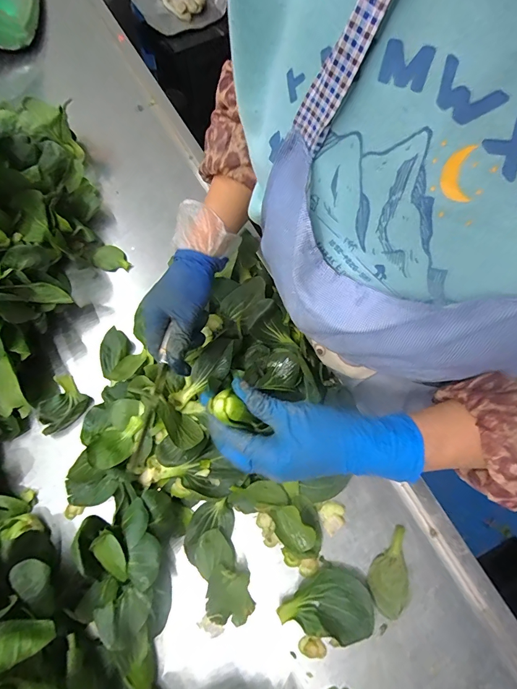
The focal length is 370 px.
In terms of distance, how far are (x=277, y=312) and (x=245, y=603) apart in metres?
0.34

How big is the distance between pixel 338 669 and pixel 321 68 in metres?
0.54

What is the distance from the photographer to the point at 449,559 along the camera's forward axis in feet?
1.35

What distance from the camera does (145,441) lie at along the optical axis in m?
0.46

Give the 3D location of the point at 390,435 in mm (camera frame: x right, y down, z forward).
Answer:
(101, 70, 280)

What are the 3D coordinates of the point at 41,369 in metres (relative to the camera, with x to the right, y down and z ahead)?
(-0.303, 0.035, 0.509)

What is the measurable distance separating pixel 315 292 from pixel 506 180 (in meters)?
0.12

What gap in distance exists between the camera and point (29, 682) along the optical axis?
328 millimetres

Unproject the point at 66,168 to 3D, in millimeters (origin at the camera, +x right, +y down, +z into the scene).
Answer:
(-296, -272, 564)

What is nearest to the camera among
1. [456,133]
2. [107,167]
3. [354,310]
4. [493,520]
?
[456,133]

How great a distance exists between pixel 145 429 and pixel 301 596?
0.861ft

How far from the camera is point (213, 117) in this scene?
39.0cm

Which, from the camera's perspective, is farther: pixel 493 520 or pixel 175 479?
pixel 493 520

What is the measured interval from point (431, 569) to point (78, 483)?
425mm

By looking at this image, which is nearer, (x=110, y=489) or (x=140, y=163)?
(x=110, y=489)

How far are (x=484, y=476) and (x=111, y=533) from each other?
36.2 centimetres

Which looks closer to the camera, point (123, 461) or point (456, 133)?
point (456, 133)

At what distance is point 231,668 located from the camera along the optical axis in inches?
15.67

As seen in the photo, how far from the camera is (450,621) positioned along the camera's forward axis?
40.0cm

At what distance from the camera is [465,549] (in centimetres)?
40.6

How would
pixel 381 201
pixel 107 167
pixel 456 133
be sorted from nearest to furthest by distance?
pixel 456 133 → pixel 381 201 → pixel 107 167

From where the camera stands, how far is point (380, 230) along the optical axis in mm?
220

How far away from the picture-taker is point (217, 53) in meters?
1.12
